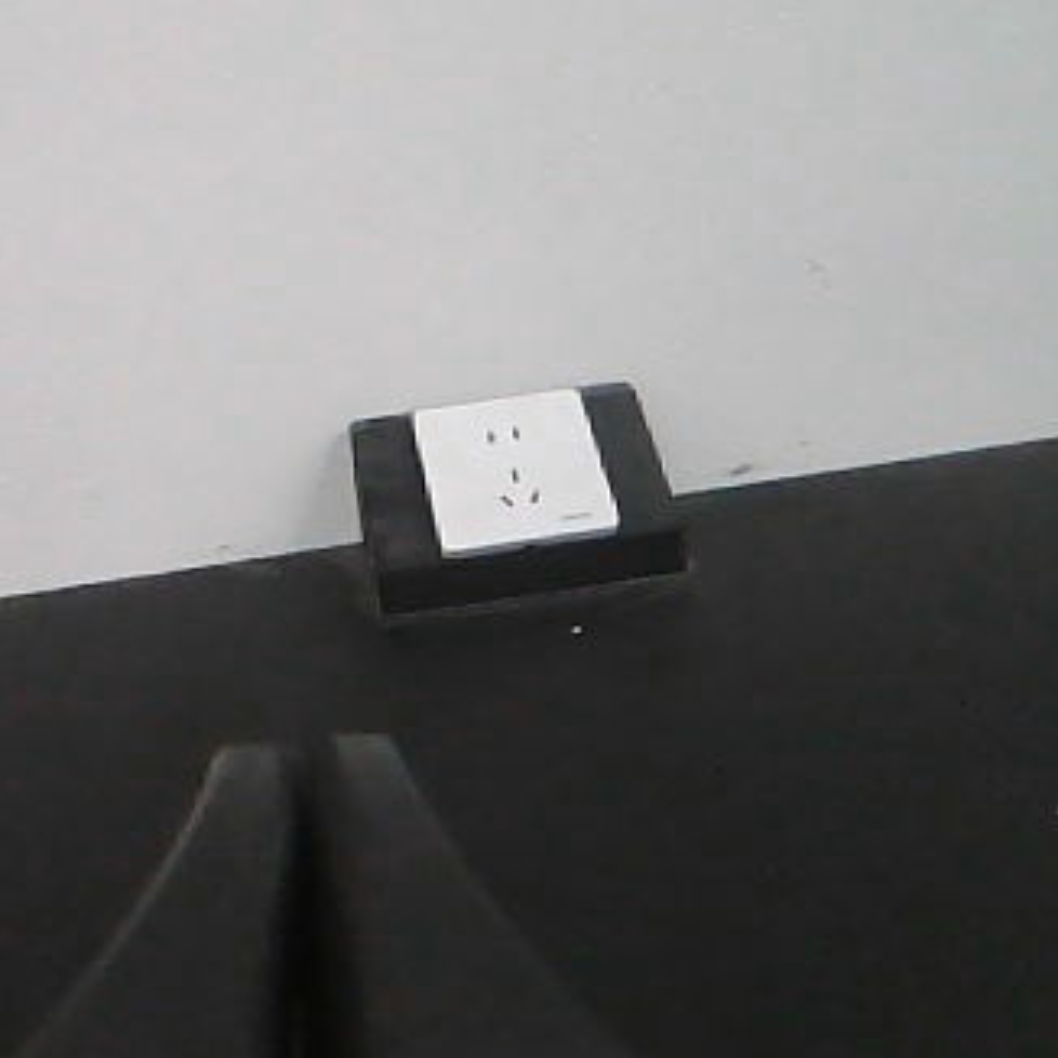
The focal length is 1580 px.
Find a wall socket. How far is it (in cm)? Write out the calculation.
Location: (514, 468)
Edges: (425, 486), (601, 458)
Span in pixels = sqrt((601 - 425)^2 + (486 - 458)^2) = 178 px
Real span: about 8.7 cm
Depth = focal length * real span / span in pixels = 1580 * 8.7 / 178 = 77.2 cm
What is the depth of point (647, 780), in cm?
59.1
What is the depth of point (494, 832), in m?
0.574
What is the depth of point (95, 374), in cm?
78.6
